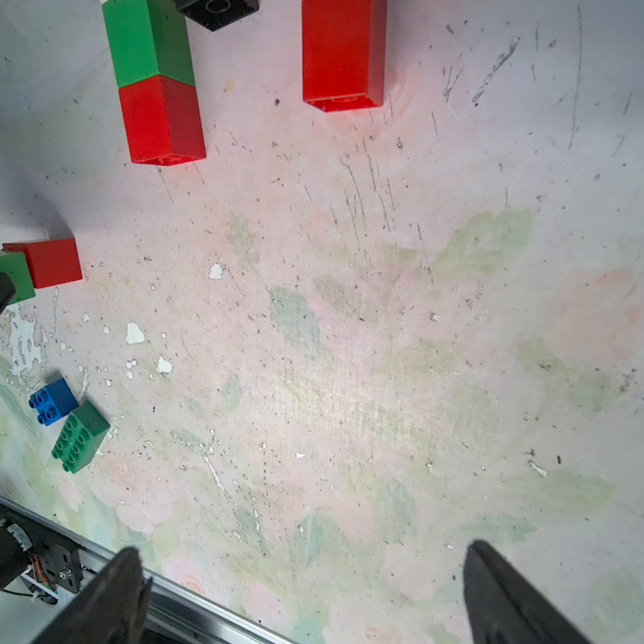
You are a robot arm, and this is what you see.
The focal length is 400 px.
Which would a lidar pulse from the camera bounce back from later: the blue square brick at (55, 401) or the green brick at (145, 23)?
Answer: The blue square brick
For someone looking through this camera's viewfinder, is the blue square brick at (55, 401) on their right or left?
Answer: Left
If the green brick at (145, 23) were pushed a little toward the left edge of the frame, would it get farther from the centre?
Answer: Yes
